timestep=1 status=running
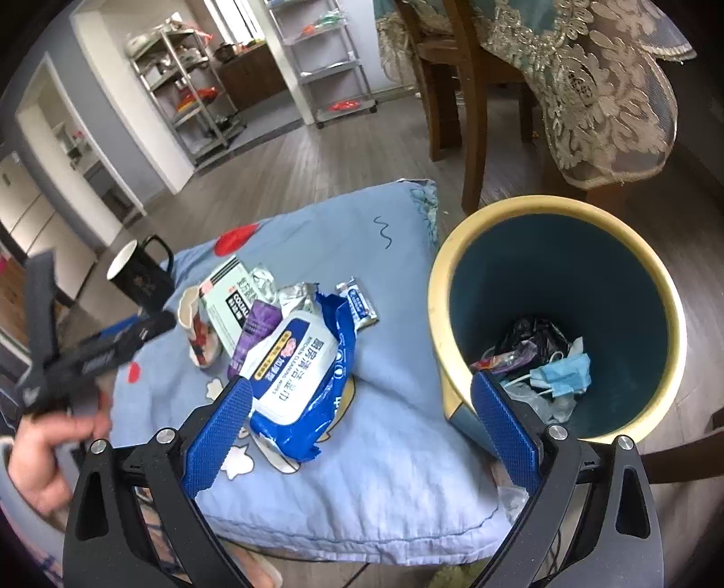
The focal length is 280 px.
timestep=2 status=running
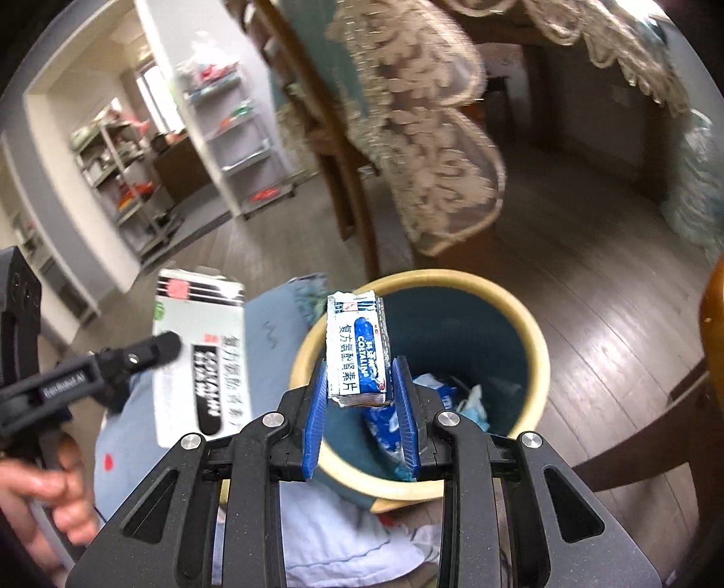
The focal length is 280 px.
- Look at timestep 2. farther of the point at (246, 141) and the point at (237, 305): point at (246, 141)
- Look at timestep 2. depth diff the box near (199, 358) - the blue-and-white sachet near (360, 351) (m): 0.041
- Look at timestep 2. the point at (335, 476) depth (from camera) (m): 0.200
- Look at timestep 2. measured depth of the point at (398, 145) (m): 0.248
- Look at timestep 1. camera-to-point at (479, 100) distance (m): 0.384
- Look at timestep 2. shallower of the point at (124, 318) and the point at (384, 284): point at (384, 284)
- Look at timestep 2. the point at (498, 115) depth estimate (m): 1.265
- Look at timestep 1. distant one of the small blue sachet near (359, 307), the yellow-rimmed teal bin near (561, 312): yellow-rimmed teal bin
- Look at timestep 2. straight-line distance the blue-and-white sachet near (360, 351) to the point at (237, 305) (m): 0.126
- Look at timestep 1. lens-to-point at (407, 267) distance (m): 0.281
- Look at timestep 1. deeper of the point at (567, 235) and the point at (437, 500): point at (567, 235)
